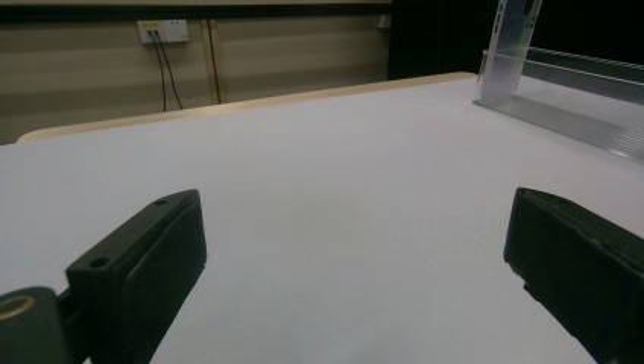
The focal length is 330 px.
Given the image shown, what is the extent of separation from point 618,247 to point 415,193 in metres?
0.22

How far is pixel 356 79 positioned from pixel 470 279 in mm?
1785

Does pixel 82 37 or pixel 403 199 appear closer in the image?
pixel 403 199

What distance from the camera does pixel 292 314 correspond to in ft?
0.59

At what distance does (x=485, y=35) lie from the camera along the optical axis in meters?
1.15

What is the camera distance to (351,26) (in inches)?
65.44

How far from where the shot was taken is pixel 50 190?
267 mm

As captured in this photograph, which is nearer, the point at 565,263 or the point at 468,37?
the point at 565,263

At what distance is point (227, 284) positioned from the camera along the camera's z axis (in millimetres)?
196

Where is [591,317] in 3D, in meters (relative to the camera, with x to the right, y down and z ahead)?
(0.056, 0.028, 0.069)

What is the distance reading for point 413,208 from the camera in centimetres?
26.2

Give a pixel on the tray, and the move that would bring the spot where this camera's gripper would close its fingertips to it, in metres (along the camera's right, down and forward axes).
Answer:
[561, 106], offset (0.269, -0.096, 0.268)

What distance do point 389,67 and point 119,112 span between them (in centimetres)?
112.7

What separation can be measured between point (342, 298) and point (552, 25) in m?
1.10

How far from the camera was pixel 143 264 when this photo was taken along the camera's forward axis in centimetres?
6.6

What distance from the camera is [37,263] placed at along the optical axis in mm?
204

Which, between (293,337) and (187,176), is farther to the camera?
(187,176)

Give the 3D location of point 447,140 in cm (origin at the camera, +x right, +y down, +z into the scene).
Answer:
(14.0, -4.7, 36.9)
